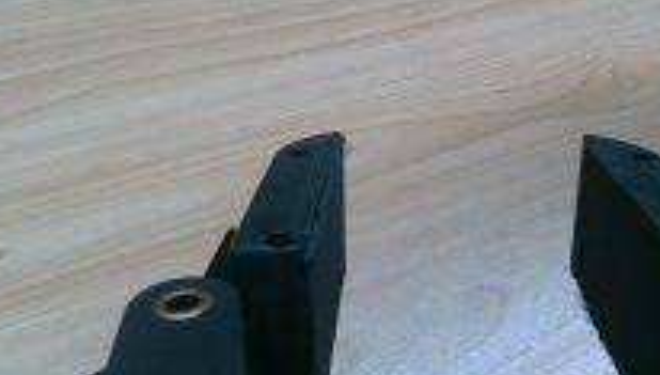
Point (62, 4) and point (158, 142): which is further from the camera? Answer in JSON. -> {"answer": "point (62, 4)"}
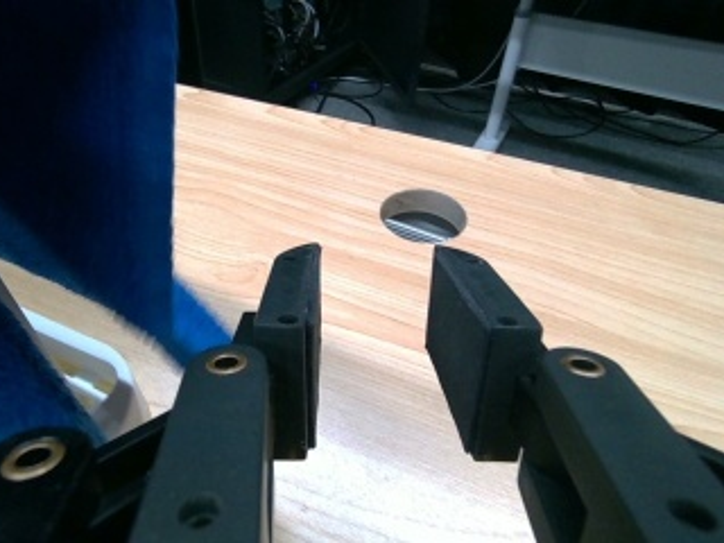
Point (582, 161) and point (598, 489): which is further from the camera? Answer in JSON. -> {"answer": "point (582, 161)"}
